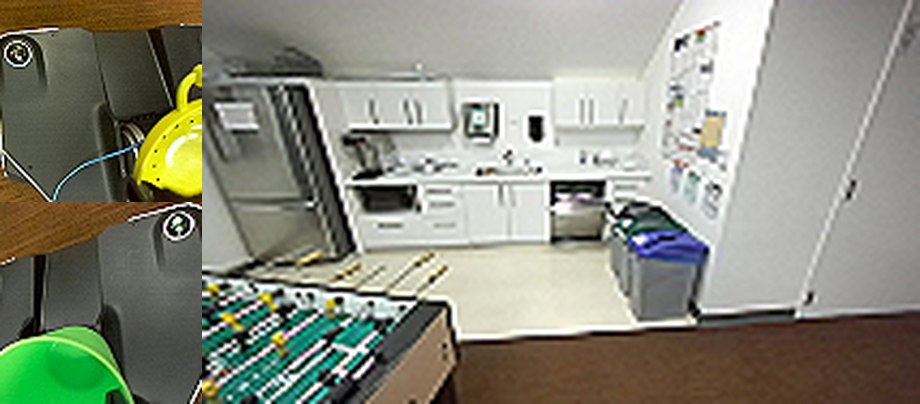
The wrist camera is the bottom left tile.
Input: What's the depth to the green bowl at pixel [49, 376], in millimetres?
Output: 178
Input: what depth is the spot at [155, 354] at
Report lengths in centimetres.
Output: 40.2
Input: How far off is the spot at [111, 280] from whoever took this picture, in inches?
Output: 18.5
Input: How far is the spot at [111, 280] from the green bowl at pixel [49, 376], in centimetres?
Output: 31.9
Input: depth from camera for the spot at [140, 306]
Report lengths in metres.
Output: 0.432
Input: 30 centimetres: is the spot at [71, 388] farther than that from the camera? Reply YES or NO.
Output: NO
